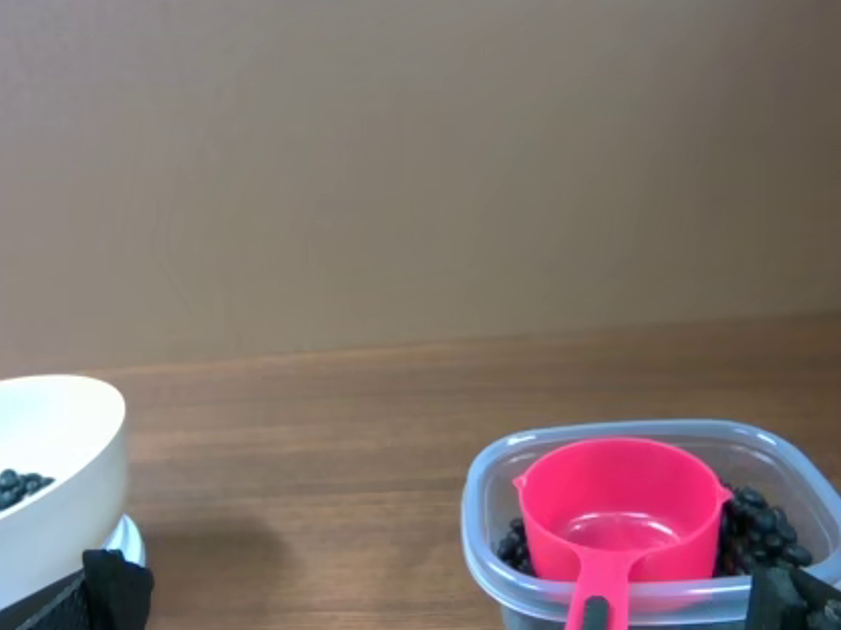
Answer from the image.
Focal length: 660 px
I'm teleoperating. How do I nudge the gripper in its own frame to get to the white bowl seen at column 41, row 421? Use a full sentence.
It's 24.8 centimetres to the left, 12.7 centimetres down and 26.7 centimetres forward.
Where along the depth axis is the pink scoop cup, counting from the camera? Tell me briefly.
32.8 centimetres.
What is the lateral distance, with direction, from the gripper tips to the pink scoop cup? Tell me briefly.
It's 8.7 centimetres to the right.
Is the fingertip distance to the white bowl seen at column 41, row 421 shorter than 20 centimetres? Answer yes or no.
No.
